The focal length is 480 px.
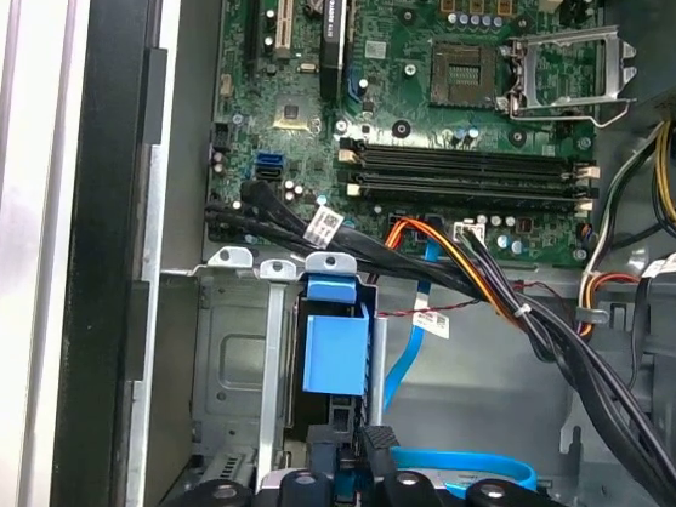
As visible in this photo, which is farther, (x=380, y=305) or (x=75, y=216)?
(x=380, y=305)

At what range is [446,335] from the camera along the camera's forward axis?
0.883 ft

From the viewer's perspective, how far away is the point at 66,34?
12.86 inches

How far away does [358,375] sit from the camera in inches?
6.40

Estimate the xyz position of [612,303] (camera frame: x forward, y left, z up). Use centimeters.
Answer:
(27.6, -15.5, -2.9)

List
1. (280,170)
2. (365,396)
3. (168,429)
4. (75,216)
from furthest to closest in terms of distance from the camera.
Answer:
(280,170) → (168,429) → (365,396) → (75,216)

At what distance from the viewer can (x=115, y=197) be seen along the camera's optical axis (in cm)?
14.6

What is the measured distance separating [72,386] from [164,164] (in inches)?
2.96

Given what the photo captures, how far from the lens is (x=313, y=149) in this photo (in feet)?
1.013

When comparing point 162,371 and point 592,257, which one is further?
point 592,257

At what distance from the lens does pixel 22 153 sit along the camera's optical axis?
321mm

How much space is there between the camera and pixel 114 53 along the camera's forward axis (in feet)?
0.488

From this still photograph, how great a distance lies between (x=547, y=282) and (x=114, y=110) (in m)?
0.278

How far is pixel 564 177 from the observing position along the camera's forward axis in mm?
307

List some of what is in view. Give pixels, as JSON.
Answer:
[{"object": "blue data cable", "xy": [467, 462]}]

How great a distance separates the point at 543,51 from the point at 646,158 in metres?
0.094

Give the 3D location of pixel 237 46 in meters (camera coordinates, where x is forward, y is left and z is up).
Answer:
(0.310, 0.065, 0.133)

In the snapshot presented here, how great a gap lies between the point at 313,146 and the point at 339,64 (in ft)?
0.233
